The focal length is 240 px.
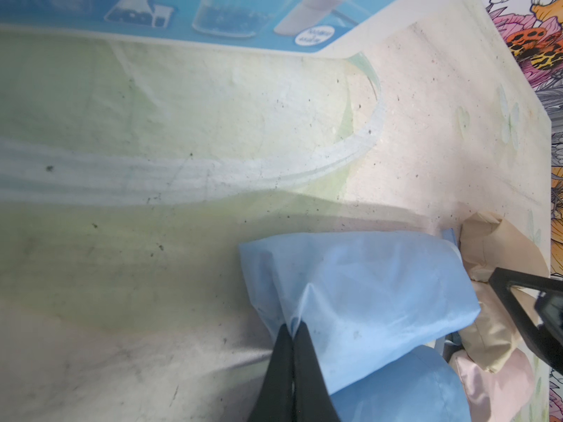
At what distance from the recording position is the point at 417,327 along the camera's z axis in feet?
0.417

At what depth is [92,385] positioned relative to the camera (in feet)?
0.304

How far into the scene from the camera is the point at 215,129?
0.115m

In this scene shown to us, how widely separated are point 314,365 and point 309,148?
0.357 ft

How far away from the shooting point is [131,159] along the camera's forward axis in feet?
0.322

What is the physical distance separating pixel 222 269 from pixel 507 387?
320mm

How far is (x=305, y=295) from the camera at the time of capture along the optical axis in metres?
0.097

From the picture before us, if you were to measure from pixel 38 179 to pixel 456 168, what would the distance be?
1.088ft

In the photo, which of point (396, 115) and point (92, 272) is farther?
point (396, 115)

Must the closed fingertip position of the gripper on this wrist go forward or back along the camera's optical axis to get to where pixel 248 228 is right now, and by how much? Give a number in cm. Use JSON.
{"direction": "forward", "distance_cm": 2.8}

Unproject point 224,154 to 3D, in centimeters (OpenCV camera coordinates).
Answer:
(-2.8, -2.6, 11.7)

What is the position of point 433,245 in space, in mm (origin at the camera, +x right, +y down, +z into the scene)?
(109, 23, 163)

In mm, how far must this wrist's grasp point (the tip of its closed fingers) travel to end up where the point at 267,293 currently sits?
20

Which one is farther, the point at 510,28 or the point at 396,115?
the point at 510,28

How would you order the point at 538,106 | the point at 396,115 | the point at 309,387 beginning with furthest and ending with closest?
1. the point at 538,106
2. the point at 396,115
3. the point at 309,387

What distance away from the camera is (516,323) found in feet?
0.618

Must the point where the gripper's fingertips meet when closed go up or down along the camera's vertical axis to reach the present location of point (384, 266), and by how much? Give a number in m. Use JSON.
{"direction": "up", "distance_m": 0.019}

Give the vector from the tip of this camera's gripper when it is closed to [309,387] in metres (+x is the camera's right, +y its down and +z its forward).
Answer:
(0.002, -0.003, -0.032)

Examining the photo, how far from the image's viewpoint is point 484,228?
0.233m

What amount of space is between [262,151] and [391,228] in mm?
127

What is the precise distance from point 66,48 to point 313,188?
4.75 inches

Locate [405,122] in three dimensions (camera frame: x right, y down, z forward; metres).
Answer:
(0.111, -0.074, 0.202)

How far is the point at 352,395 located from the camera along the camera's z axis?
129 millimetres

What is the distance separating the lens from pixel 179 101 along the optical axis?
10.7 cm

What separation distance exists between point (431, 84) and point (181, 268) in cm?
27.1

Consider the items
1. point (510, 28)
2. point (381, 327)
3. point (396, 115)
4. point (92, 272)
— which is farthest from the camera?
point (510, 28)

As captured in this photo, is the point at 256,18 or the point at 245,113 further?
the point at 245,113
